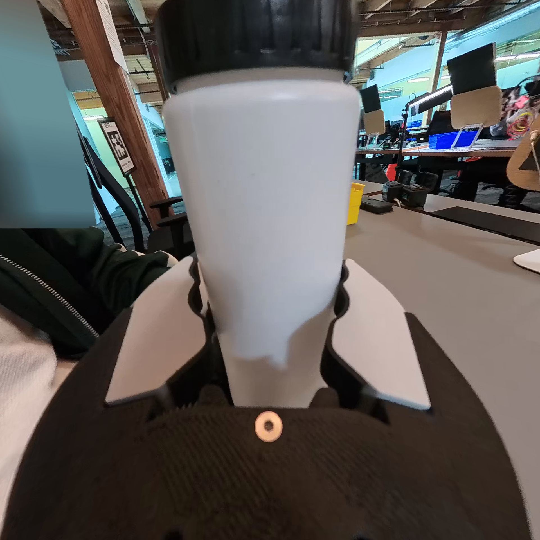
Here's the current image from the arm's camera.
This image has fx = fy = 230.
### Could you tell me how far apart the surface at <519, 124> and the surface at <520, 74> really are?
About 484.8 centimetres, straight-line.

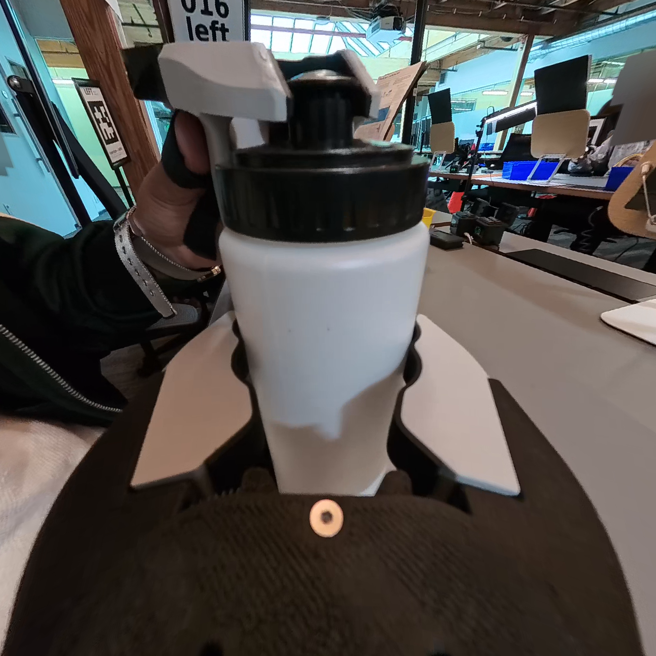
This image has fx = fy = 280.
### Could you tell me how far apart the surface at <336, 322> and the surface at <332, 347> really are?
About 0.9 centimetres, straight-line.

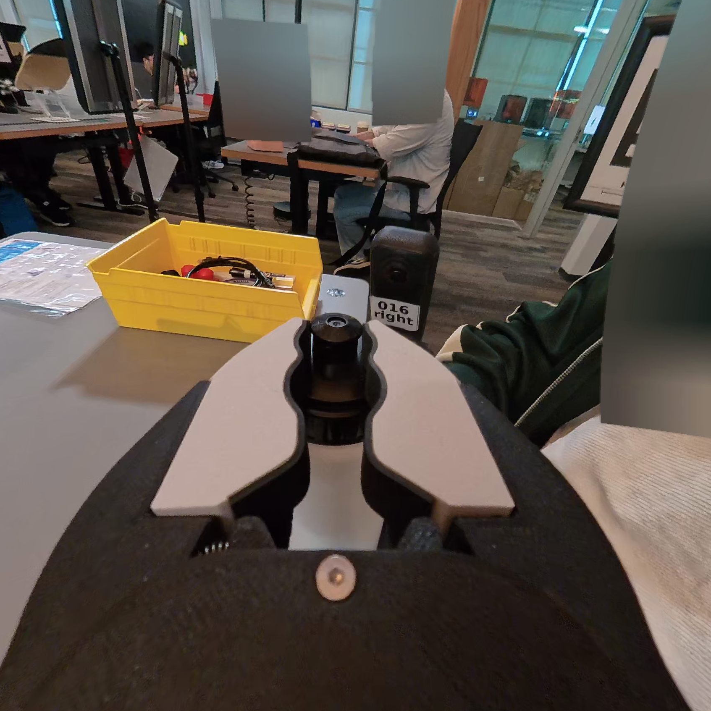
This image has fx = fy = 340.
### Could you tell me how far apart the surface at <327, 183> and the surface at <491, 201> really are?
About 251.1 centimetres, straight-line.

